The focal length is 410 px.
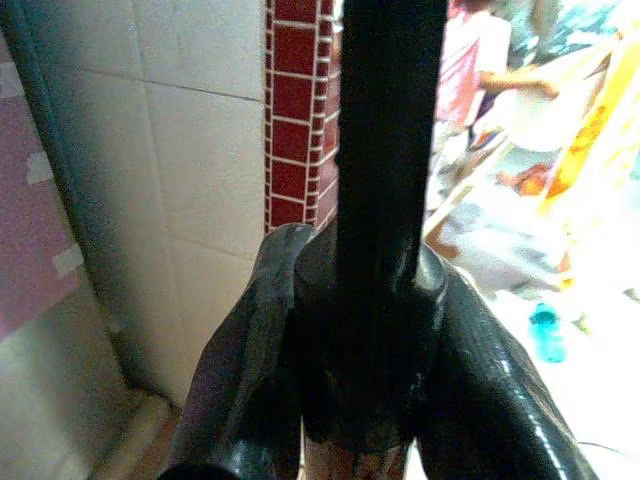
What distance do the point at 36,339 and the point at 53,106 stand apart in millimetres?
325

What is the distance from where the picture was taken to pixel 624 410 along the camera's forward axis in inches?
37.80

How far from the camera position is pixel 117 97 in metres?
0.543

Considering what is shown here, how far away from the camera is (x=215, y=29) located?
43.6 centimetres

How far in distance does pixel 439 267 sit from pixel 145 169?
606 millimetres

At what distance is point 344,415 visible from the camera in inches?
2.59

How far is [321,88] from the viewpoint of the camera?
16.13 inches

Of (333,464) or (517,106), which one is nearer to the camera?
(333,464)

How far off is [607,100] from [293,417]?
1249mm

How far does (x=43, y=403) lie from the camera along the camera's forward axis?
22.65 inches

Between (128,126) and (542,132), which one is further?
(542,132)

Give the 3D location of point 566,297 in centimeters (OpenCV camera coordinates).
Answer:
(72.0, 17.7, 120.0)

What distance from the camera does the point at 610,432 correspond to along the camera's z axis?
36.03 inches

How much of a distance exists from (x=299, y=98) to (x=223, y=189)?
0.606 ft

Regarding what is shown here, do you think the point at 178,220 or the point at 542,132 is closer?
the point at 178,220

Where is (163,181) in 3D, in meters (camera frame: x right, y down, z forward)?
(-0.229, -0.081, 0.590)

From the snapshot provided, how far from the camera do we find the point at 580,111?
106.4 cm

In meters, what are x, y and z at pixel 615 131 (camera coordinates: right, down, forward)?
(0.766, -0.277, 1.065)

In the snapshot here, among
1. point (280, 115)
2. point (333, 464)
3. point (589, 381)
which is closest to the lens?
point (333, 464)

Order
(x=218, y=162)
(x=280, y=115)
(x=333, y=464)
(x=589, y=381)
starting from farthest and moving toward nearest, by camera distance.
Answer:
(x=589, y=381) > (x=218, y=162) > (x=280, y=115) > (x=333, y=464)

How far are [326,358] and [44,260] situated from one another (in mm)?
567

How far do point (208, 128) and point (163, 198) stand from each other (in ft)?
0.516

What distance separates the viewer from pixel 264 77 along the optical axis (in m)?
0.428
